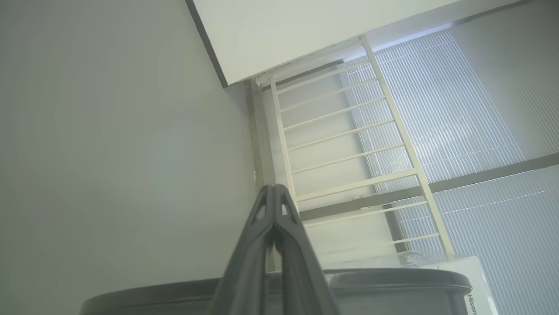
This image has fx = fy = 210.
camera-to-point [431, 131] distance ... 140.9 centimeters.
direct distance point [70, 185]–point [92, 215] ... 8.2 centimeters.
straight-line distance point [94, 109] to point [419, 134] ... 169.4 centimeters.
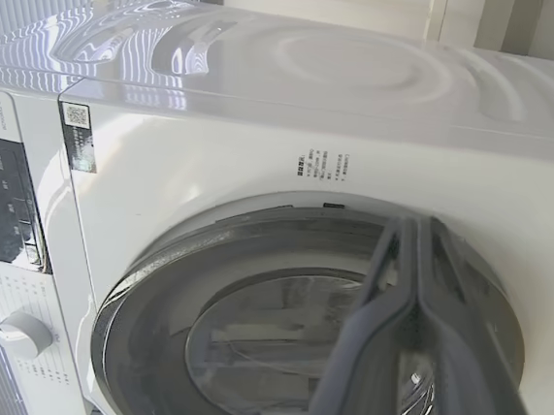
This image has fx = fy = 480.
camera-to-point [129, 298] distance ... 49.3 centimeters.
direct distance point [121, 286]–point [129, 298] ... 1.3 centimeters.
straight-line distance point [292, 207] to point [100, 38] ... 29.8 centimeters.
